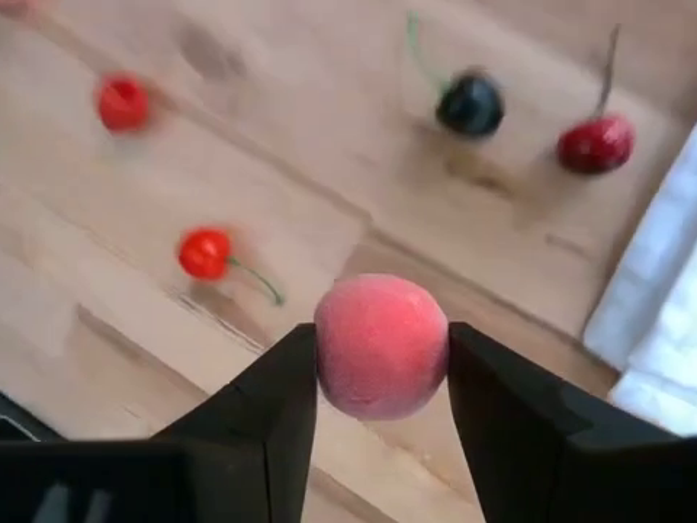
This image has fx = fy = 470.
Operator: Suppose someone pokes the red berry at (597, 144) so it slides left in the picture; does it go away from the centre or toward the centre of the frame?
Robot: Toward the centre.
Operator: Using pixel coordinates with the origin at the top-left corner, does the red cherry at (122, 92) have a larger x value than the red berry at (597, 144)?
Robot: No.
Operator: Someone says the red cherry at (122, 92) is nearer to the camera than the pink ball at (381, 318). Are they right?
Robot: No.
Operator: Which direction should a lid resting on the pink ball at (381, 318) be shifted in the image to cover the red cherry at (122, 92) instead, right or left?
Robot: Left.
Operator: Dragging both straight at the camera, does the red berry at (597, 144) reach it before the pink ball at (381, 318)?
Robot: No.
